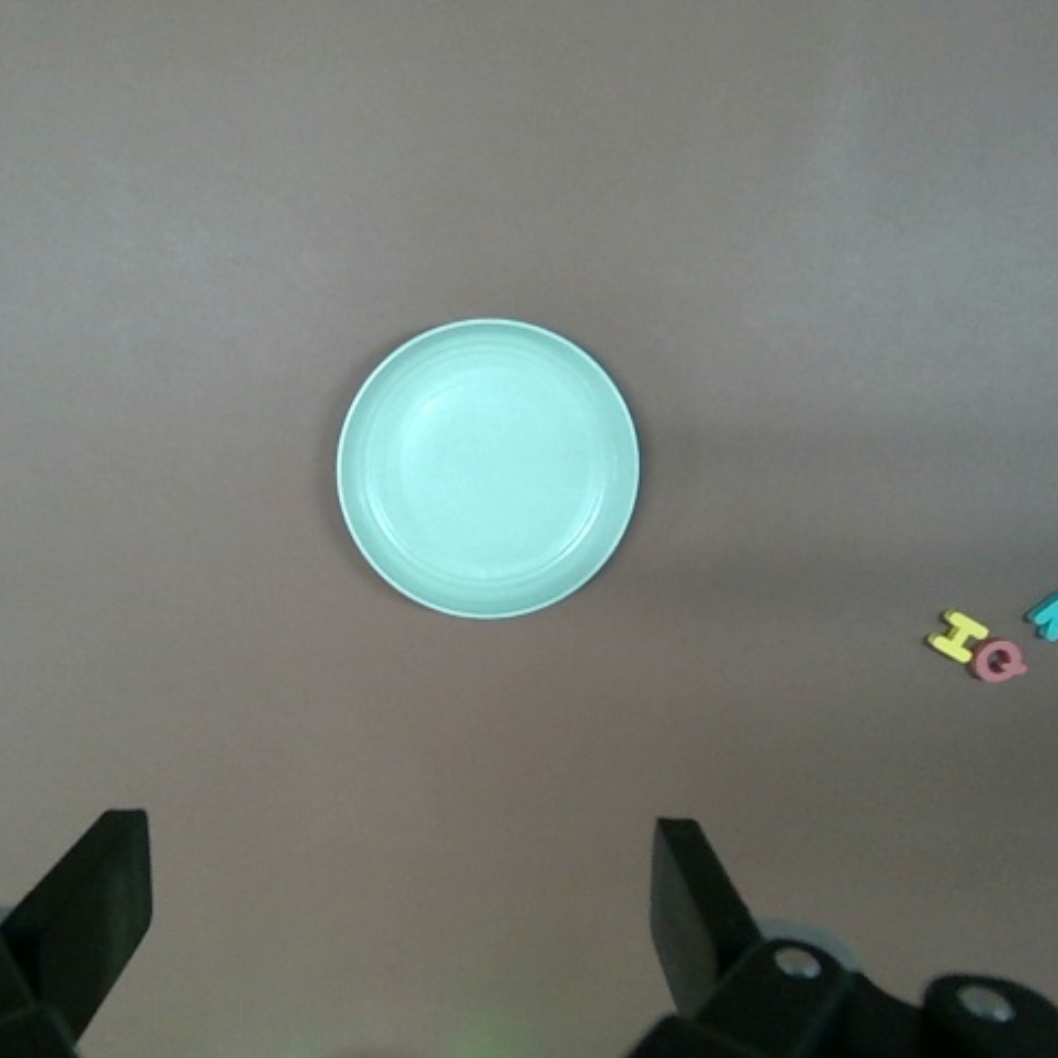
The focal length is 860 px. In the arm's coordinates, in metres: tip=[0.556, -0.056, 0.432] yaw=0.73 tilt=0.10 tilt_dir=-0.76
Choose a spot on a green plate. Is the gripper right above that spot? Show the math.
Green plate: at (490, 468)
Where the gripper would land: (436, 514)
Gap right in the picture ≈ 0.037 m
Gap up in the picture ≈ 0.031 m
Picture right, in the arm's axes = (cos(yaw), sin(yaw)) = (cos(0.73), sin(0.73)) = (0.745, 0.667)
Picture up, in the arm's axes = (-sin(yaw), cos(yaw)) = (-0.667, 0.745)
Move = gap right × picture right + gap up × picture up = 0.037 × (0.745, 0.667) + 0.031 × (-0.667, 0.745) = (0.007, 0.048) m
New position = tip + move = (0.556, -0.056) + (0.007, 0.048) = (0.563, -0.008) m
Length of the move = √(0.007² + 0.048²) = 0.049 m
Lined up (within 0.02 m)? 0.049 ≥ 0.02, so no
